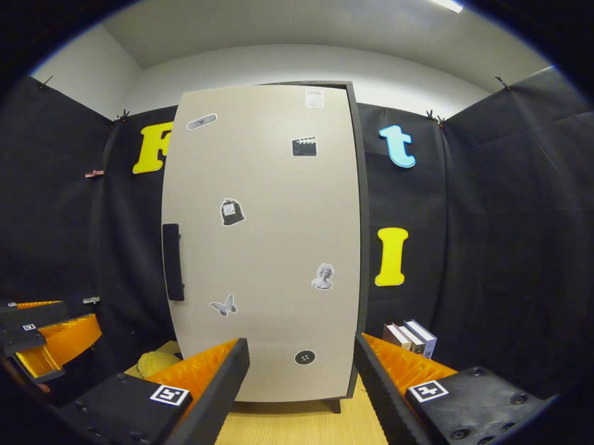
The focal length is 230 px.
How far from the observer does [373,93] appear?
2.950 feet

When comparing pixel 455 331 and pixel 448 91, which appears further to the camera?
pixel 448 91

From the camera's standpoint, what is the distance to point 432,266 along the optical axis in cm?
79.9

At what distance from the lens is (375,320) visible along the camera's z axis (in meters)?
0.748

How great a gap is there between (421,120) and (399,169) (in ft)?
1.134

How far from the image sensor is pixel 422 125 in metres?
0.826

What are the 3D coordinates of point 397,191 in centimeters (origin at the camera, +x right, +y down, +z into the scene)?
(37.5, -13.5, 78.9)

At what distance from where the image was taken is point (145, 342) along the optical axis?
0.757m

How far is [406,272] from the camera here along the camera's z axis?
2.551 feet

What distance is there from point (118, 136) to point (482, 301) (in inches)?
69.15

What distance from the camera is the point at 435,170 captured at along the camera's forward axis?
815 millimetres

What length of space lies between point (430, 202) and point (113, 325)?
61.77 inches

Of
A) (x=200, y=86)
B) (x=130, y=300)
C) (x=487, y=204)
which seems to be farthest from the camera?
(x=200, y=86)

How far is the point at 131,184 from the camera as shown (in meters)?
0.716

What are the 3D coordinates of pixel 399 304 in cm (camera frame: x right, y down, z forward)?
(40.1, 35.7, 76.7)

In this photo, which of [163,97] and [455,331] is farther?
[163,97]

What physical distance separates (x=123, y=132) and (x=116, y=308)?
933 millimetres
